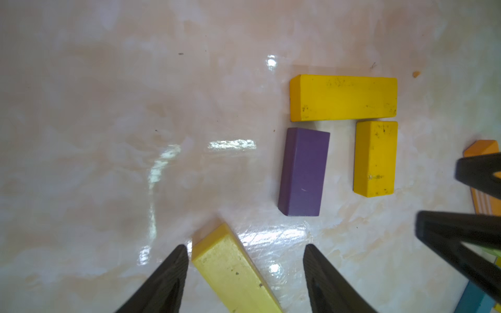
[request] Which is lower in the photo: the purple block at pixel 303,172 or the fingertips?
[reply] The fingertips
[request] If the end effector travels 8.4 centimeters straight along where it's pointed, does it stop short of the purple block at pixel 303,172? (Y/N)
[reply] N
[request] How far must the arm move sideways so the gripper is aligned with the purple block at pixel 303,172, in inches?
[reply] Right by 1.6 inches
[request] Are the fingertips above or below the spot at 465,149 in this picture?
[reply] Below
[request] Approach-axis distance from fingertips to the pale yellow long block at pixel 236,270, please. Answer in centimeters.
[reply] 1.0 centimeters
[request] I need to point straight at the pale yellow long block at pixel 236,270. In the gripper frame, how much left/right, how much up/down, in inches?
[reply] Left by 0.3 inches and down by 1.3 inches
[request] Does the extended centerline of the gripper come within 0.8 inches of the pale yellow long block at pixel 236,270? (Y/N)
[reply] N
